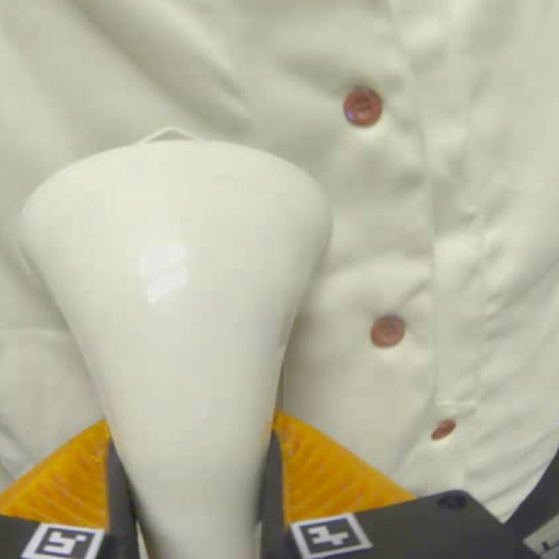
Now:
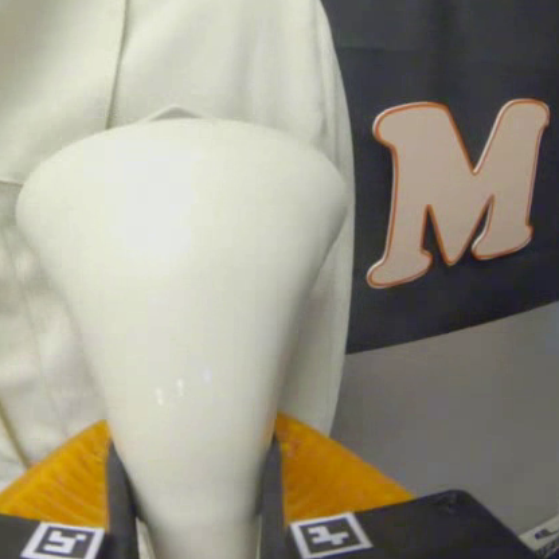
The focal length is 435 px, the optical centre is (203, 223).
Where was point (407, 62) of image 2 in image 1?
out of view
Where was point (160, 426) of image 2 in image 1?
moved
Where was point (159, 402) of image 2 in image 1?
moved
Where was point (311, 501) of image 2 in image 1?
on the gripper
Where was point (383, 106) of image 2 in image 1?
hidden
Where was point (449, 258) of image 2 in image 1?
hidden
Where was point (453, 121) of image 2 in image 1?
hidden
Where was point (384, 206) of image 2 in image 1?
hidden
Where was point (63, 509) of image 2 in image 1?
on the gripper
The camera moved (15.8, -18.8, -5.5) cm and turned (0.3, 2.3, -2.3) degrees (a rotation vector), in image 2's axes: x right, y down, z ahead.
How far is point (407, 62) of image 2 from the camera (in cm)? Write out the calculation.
Match in image 1: out of view, so can't triangulate
Depth by eye ≈ 52.5 cm
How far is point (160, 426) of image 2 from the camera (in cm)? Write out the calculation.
Match in image 1: it moved, so can't triangulate
Depth by eye ≈ 9.1 cm
